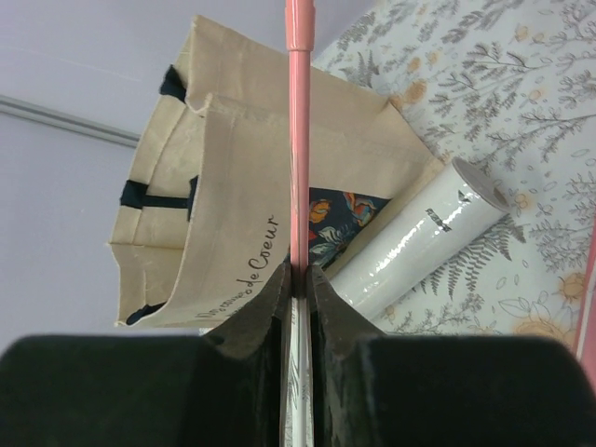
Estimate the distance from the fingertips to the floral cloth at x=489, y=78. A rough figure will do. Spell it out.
Three hundred twenty-seven millimetres
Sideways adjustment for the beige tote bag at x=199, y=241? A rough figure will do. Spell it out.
Left seventy-six millimetres
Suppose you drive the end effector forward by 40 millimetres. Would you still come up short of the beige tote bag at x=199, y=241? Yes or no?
Yes
